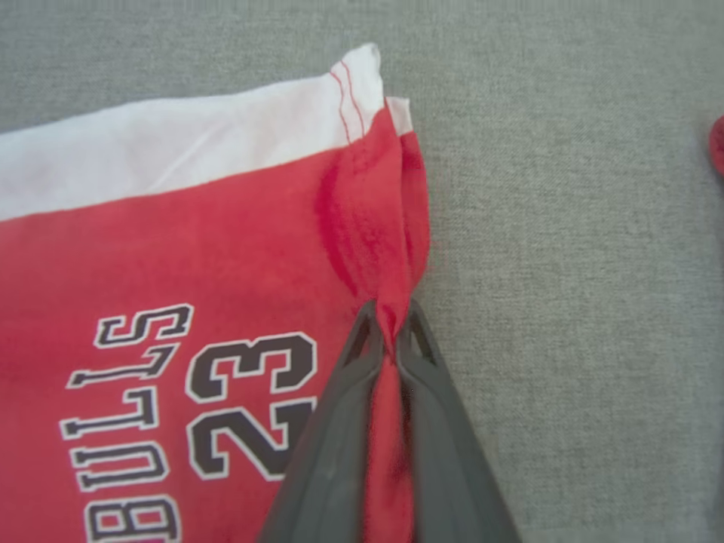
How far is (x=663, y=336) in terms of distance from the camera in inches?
4.21

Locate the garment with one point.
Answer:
(145,264)

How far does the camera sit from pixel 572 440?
0.102m

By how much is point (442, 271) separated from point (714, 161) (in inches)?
4.32

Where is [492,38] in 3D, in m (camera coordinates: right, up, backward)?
(0.051, 0.090, -0.144)

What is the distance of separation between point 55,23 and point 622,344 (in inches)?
9.71

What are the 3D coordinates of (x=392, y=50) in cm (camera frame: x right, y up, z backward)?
(1.2, 8.3, -14.4)

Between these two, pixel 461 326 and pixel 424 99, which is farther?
pixel 424 99

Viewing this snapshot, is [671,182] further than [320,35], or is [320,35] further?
[320,35]

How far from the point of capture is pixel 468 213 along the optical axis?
4.82 inches

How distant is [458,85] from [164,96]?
0.349 ft

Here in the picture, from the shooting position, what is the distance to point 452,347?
11.1 centimetres

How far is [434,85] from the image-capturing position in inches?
5.43

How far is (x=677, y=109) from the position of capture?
13.0 centimetres

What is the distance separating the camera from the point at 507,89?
0.136 metres

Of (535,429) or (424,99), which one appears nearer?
(535,429)

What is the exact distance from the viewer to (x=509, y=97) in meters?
0.134

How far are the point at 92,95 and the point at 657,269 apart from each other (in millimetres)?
209
